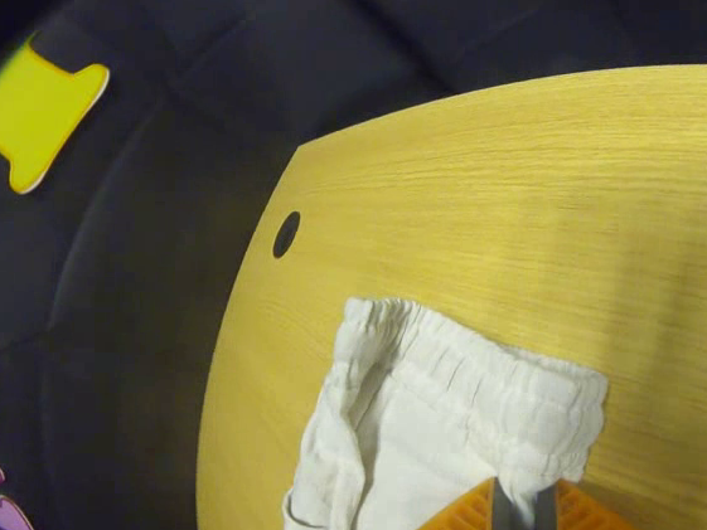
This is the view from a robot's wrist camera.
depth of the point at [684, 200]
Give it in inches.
4.7 inches
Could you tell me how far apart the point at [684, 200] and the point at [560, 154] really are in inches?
3.0 inches
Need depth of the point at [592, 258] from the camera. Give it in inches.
5.7 inches
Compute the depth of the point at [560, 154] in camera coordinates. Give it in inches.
7.1 inches
